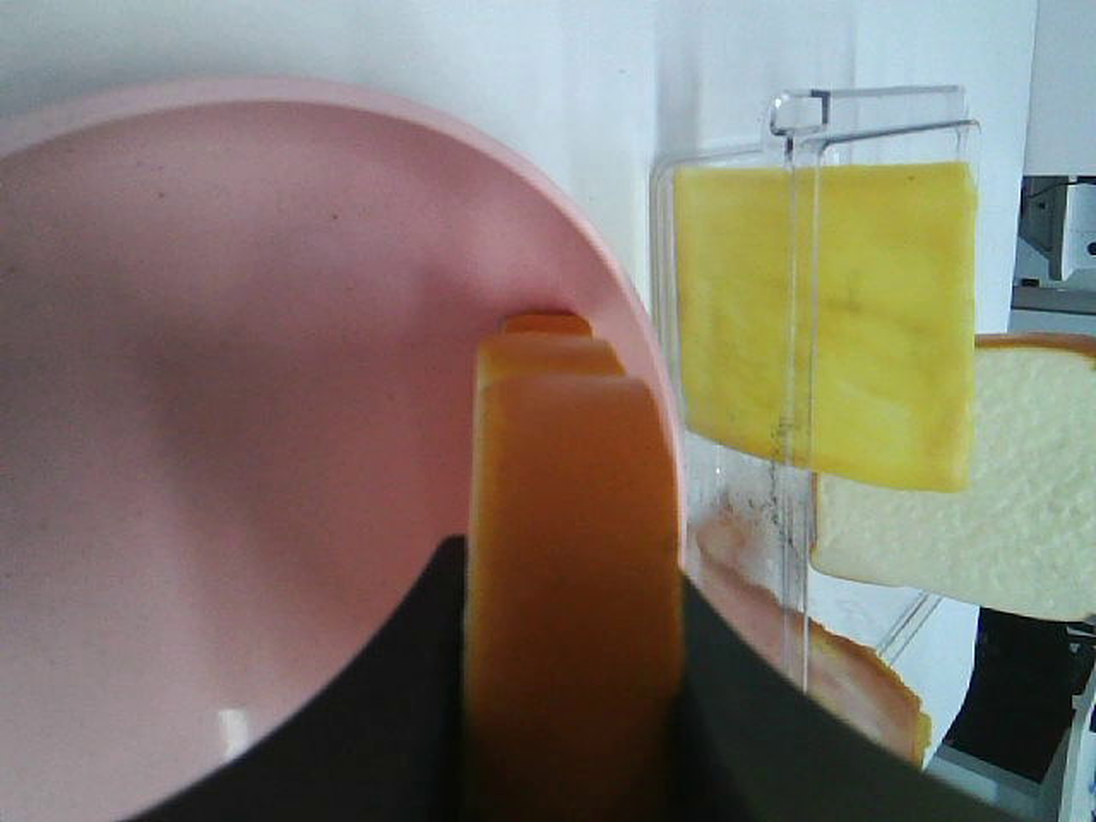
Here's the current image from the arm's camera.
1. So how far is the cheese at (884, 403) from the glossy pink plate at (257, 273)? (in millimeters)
approximately 151 mm
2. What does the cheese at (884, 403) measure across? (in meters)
approximately 0.078 m
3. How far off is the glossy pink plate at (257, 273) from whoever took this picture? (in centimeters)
approximately 14.7 cm
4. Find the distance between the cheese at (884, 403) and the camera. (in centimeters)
approximately 21.1 cm
